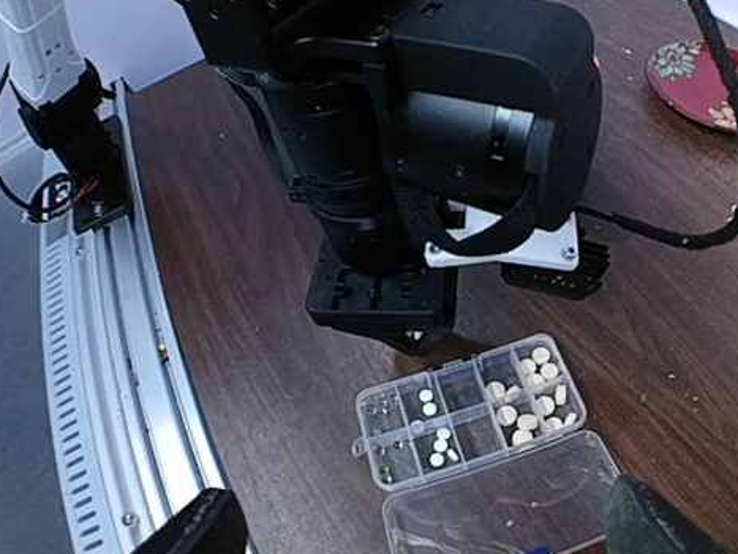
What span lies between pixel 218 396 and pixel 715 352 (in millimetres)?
336

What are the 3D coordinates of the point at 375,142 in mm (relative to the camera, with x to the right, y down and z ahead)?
(2, -50, 196)

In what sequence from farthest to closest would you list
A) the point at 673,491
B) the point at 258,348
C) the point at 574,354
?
the point at 258,348, the point at 574,354, the point at 673,491

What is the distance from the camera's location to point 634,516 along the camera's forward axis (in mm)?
77

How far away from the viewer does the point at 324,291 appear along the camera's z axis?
25.7 centimetres

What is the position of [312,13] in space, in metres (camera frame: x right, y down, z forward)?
(-0.019, -0.080, 0.150)

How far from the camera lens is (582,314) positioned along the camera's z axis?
1.110 feet

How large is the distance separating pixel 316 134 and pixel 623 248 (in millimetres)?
268

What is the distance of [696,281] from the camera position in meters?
0.331

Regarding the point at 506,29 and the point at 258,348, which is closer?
the point at 506,29

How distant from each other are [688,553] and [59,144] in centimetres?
57.6

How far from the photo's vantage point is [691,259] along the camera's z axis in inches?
13.45

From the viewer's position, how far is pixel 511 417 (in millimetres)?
304

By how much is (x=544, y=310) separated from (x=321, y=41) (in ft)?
0.841

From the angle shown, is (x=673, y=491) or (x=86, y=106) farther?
(x=86, y=106)

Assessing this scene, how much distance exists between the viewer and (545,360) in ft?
1.058

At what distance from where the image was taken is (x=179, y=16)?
2.201 ft

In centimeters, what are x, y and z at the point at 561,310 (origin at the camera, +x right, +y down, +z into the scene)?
(12.9, 2.4, 34.5)

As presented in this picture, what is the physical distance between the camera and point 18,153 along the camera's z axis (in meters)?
0.635

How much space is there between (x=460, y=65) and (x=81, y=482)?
370 millimetres

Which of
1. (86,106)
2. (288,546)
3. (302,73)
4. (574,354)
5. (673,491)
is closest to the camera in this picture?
(302,73)

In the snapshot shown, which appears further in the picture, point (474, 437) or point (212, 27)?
point (474, 437)

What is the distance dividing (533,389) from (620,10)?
516mm
